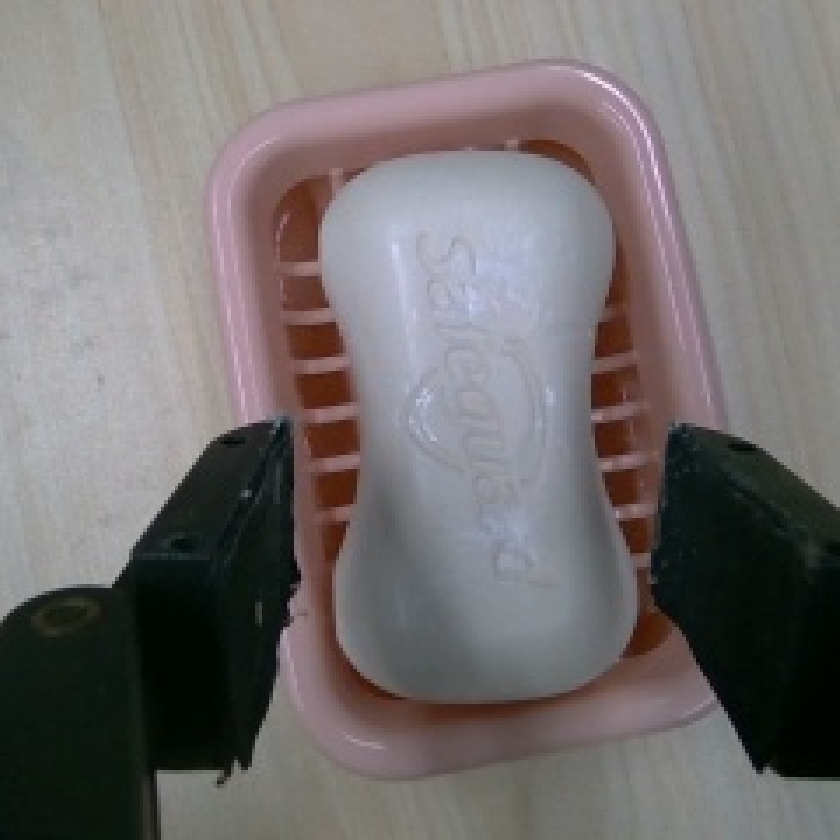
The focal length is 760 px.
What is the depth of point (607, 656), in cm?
12.3
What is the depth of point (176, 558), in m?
0.068
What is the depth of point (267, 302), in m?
0.133
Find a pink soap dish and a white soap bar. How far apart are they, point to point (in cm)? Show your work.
Pink soap dish: pixel (547, 110), depth: about 13.5 cm
White soap bar: pixel (488, 603), depth: about 11.8 cm
Gap in the image plane: about 8.5 cm
Depth gap = 13.5 - 11.8 = 1.7 cm
Total distance = sqrt(gap in the image plane^2 + depth gap^2) = sqrt(8.5^2 + 1.7^2) = 8.7 cm
